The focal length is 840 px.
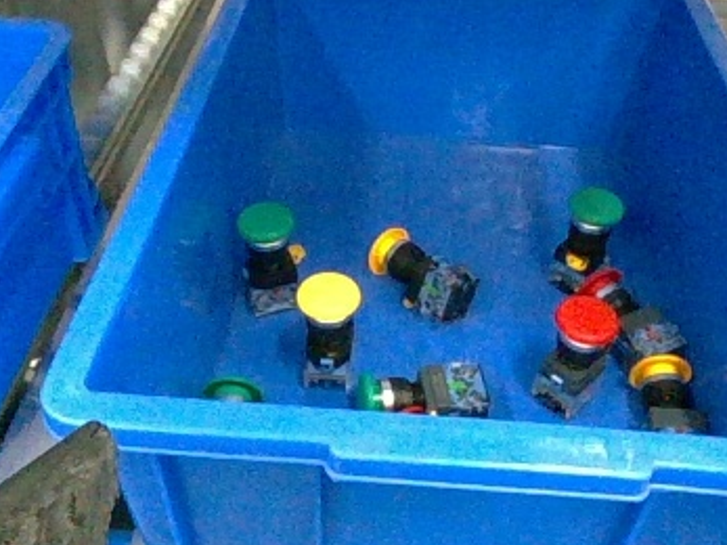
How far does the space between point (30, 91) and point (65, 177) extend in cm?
8.1

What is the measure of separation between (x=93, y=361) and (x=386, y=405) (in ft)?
0.669

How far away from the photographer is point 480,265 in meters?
0.651

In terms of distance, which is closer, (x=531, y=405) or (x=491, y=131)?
(x=531, y=405)

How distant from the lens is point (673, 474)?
1.041 ft

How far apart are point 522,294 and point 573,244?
5.2 centimetres

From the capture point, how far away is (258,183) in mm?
673

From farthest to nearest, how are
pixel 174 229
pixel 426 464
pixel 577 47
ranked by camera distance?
1. pixel 577 47
2. pixel 174 229
3. pixel 426 464

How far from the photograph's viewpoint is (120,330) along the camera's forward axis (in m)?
0.380

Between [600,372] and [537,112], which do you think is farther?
[537,112]

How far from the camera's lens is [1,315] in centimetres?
49.5

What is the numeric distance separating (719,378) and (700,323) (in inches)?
1.98

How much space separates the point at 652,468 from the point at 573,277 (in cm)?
31.8

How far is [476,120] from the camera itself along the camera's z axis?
766 millimetres

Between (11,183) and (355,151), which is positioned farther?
(355,151)

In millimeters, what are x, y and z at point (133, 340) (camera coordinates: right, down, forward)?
(-108, 32, 396)

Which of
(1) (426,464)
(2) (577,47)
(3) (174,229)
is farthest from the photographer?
(2) (577,47)

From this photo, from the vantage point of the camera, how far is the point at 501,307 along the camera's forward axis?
614mm

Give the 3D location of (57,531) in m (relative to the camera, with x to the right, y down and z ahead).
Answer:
(-0.031, 0.026, 0.084)

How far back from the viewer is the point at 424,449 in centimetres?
31.7

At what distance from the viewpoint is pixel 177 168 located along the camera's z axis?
1.481 feet

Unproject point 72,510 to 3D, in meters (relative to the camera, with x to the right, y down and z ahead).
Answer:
(-0.030, 0.025, 0.087)

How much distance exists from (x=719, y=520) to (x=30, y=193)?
0.427 meters
